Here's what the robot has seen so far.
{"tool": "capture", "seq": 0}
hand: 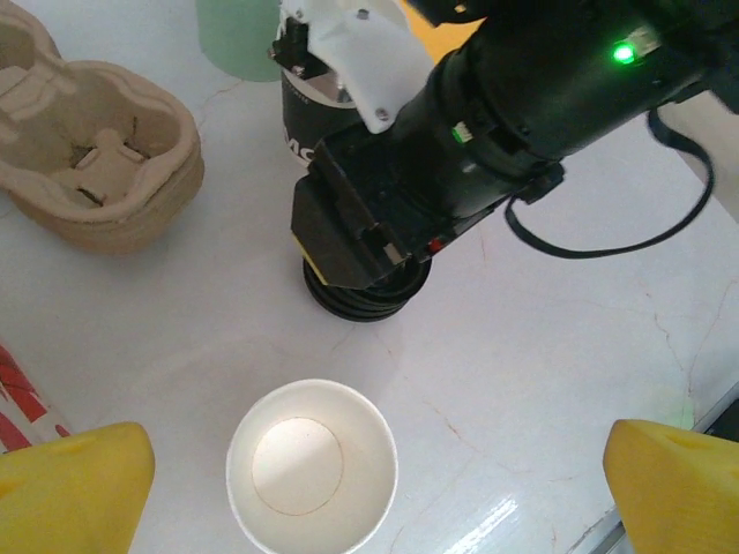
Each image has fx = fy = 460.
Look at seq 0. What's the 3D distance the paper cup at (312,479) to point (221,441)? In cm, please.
6.7 cm
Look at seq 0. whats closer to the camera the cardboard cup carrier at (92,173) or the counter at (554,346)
the cardboard cup carrier
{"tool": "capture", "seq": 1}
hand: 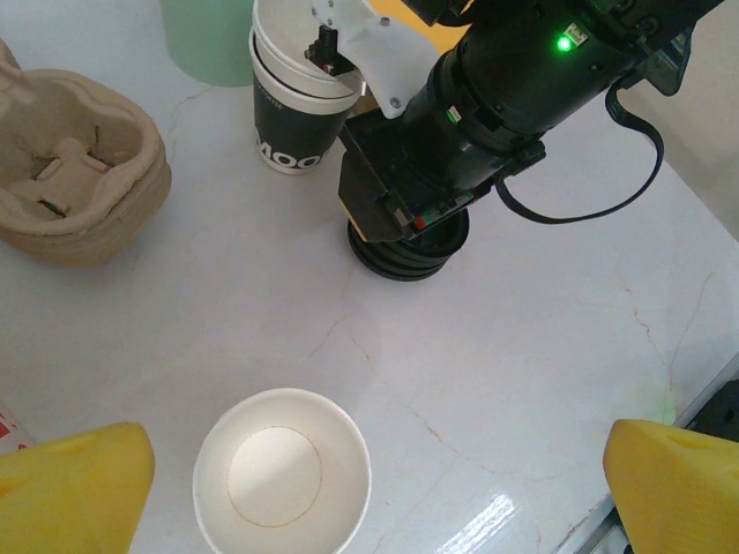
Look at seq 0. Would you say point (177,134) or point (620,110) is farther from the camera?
point (177,134)
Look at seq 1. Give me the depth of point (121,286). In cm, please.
32.6 cm
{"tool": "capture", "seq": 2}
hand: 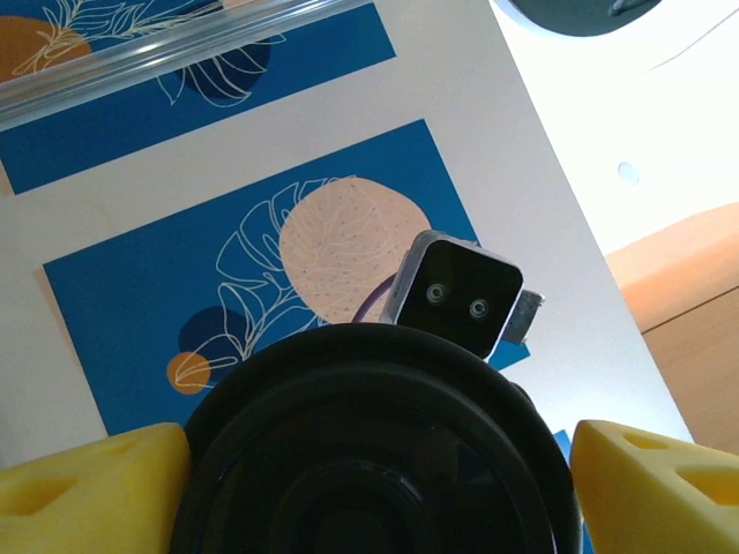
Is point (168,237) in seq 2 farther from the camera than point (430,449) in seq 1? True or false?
true
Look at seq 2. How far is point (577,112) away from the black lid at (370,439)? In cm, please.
138.7 cm
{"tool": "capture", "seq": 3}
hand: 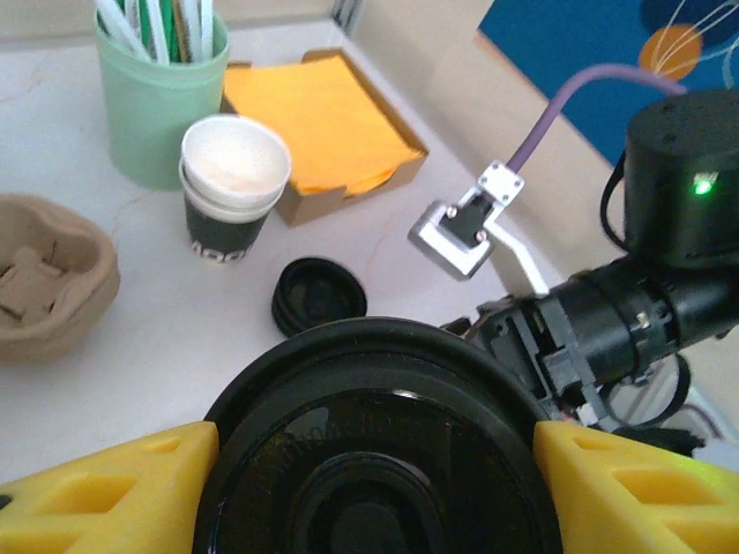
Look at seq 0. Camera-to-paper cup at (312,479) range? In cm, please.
30.8 cm
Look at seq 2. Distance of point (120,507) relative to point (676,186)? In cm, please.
148.6 cm
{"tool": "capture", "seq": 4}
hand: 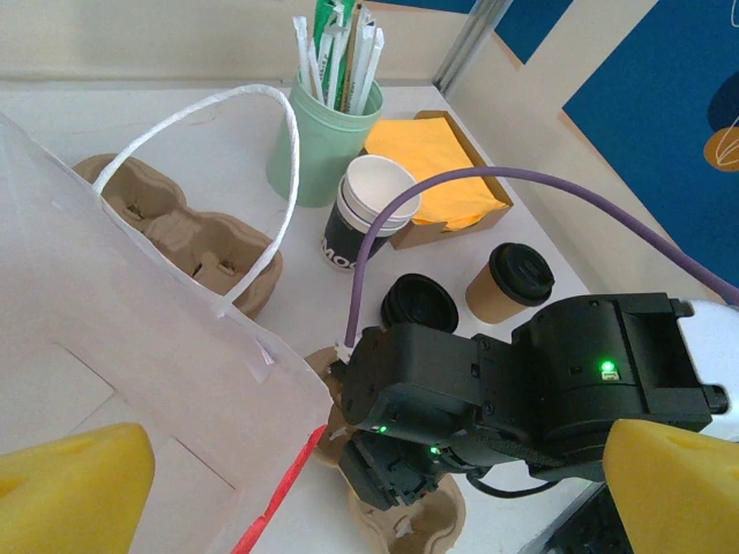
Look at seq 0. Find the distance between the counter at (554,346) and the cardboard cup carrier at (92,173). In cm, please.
38.1 cm
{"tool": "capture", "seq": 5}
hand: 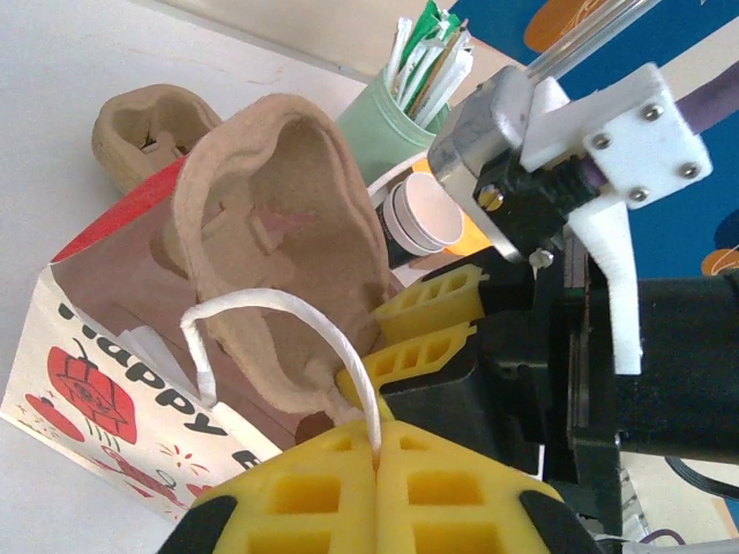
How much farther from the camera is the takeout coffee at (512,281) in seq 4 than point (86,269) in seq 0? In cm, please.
21.2 cm
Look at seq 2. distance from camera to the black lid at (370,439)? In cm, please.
7.9 cm
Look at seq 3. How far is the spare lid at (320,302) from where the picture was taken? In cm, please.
44.7 cm
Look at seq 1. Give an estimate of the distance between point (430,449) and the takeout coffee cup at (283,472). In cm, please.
10.7 cm
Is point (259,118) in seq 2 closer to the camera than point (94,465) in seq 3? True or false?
false
